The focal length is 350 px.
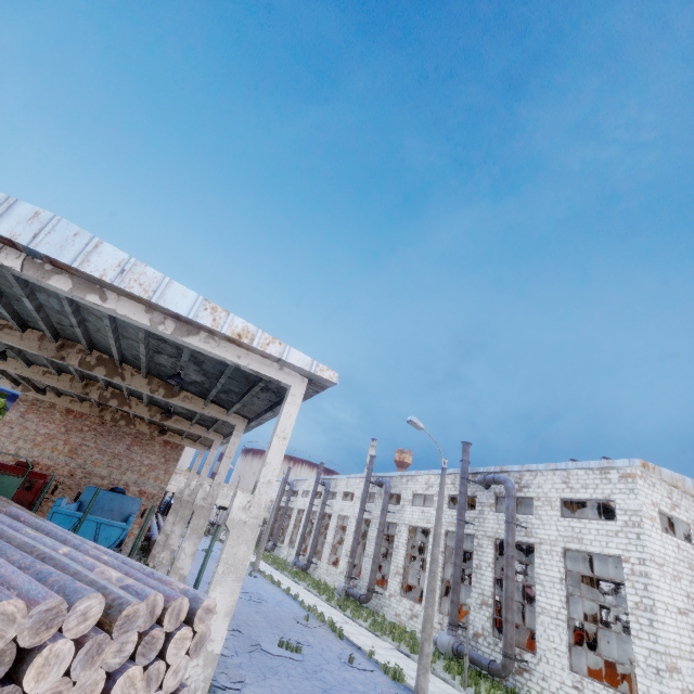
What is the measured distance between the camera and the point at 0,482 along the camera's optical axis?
682 centimetres

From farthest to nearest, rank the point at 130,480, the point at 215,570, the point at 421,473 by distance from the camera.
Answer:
the point at 421,473, the point at 130,480, the point at 215,570

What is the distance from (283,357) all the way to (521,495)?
2040 cm

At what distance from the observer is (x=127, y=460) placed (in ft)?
78.3

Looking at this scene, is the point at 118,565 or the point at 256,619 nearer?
the point at 118,565

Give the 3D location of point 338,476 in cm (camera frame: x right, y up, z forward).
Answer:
(-103, -1649, 4416)

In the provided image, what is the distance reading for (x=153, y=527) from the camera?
32969 mm

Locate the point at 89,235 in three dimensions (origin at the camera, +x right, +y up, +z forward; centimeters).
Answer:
(-563, 243, 758)

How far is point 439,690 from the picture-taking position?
1491 cm

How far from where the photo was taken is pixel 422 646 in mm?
13289

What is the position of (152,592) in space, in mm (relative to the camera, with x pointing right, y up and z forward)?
(-2053, -2591, 3660)

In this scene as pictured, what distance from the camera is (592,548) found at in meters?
17.5

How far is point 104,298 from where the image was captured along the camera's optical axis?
7676 mm

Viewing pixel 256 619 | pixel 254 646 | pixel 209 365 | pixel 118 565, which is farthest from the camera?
pixel 256 619

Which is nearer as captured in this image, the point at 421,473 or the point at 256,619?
the point at 256,619

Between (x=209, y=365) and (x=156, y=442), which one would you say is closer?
(x=209, y=365)

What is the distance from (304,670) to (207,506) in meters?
7.07

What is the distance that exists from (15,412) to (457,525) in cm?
2968

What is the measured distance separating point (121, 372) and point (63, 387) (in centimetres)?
670

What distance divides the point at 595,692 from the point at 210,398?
2076 cm

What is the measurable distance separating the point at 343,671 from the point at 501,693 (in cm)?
857

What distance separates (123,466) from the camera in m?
23.6

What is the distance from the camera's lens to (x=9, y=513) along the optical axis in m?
5.50
